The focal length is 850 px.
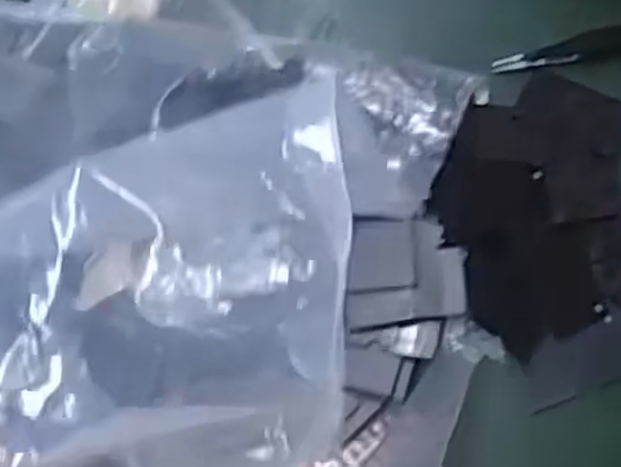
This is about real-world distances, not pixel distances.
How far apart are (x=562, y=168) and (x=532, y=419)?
10.9 centimetres

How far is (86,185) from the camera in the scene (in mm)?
188

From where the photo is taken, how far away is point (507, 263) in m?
0.358

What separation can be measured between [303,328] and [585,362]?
20.9 centimetres

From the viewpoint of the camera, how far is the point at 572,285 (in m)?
0.356

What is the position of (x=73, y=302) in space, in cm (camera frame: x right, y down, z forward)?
(-5.1, 1.5, 18.8)

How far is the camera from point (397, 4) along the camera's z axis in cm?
39.8

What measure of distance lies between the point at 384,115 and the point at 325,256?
7.23 inches

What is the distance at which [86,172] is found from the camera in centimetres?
18.8

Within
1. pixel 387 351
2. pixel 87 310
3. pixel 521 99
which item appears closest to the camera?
pixel 87 310

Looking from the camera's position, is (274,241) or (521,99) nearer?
(274,241)

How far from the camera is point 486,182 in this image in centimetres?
36.0

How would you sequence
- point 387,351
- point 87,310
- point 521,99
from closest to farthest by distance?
point 87,310 < point 387,351 < point 521,99

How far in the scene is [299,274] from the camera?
0.188m

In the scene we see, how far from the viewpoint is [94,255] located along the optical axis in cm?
18.8

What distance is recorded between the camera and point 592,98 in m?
0.369

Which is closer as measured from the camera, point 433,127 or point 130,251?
point 130,251

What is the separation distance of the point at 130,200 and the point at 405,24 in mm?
241

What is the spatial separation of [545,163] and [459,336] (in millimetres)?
89

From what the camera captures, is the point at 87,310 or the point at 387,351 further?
the point at 387,351

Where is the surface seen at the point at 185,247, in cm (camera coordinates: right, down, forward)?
(-2.8, 0.3, 19.2)

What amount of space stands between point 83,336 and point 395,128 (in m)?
0.196

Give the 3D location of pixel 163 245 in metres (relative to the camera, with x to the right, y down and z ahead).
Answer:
(-0.032, 0.003, 0.192)
